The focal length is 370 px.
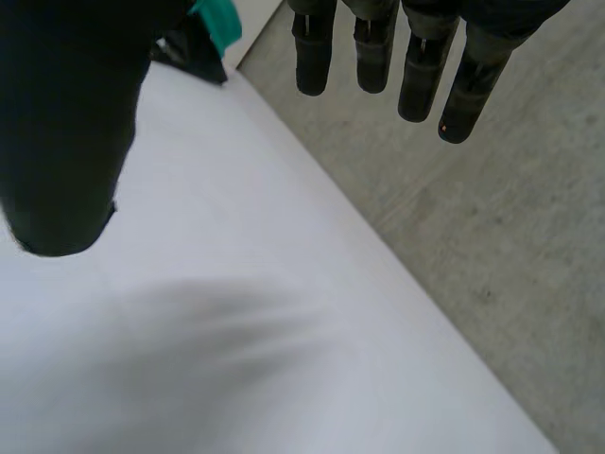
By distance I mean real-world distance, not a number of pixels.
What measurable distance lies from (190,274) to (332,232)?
298 millimetres

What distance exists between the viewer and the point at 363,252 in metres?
0.57

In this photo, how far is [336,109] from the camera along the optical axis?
78.7 centimetres

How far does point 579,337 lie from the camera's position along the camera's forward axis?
520 mm

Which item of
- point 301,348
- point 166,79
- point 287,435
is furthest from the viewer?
point 166,79

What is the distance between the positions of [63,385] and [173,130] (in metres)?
0.32

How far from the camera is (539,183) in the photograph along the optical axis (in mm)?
564

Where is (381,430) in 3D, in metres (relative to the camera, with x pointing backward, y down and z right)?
(-0.282, 0.157, 0.063)

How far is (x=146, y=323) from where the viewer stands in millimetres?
211

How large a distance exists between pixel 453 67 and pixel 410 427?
1.932 ft

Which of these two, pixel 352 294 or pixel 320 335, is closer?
pixel 320 335

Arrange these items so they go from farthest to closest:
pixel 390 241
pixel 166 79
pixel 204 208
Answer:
1. pixel 390 241
2. pixel 166 79
3. pixel 204 208

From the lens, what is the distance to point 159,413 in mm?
179

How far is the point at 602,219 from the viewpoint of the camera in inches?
20.32

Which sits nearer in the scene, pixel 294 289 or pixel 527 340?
pixel 294 289

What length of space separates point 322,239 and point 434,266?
0.26 m

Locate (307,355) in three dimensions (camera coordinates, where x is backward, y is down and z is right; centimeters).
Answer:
(-28.9, 10.2, 0.7)

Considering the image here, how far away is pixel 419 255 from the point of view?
660 millimetres

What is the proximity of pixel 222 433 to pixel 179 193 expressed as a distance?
0.687 feet

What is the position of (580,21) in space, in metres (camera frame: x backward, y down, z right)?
(-0.552, -0.303, 0.421)

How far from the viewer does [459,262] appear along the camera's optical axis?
61.9cm

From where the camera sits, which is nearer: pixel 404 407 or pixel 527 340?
pixel 404 407

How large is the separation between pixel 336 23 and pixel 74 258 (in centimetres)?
77.8
